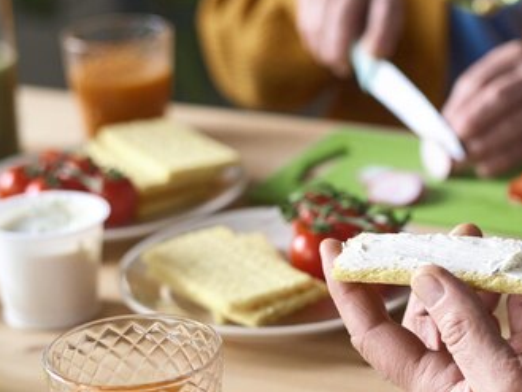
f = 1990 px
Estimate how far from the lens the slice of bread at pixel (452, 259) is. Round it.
1.1 m

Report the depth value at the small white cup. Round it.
1.2 m

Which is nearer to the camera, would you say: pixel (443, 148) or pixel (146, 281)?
Pixel (146, 281)

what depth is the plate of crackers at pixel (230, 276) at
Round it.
1.2 m

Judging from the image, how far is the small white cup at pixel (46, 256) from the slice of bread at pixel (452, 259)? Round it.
0.3 m

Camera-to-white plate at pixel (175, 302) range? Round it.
1.3 m

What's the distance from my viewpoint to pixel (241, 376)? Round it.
1.2 m

